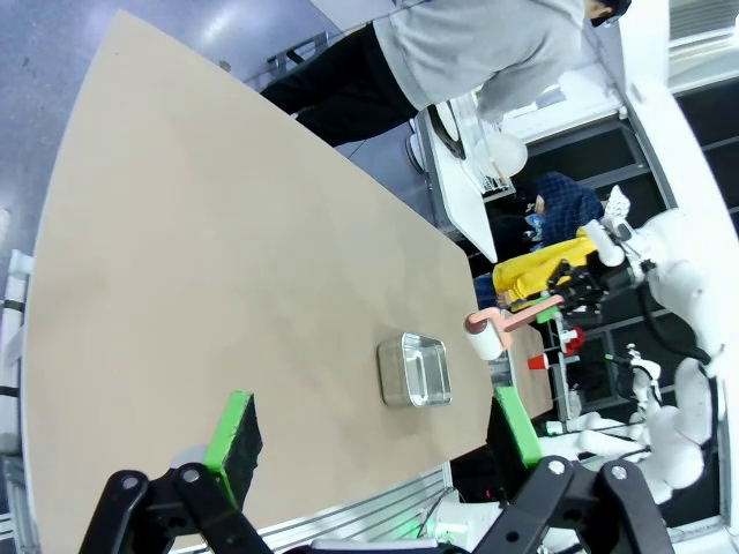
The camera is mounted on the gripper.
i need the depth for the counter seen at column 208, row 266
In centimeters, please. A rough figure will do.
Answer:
I'd say 43 centimeters.
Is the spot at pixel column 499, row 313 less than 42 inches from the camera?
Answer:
yes
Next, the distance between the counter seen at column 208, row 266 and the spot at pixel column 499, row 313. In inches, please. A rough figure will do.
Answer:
18 inches or so.
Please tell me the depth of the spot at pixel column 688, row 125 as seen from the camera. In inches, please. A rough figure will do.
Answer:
It's 138 inches away.
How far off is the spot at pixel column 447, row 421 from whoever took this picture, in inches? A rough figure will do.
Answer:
Its depth is about 34 inches.
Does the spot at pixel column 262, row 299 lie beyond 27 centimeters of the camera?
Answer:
yes
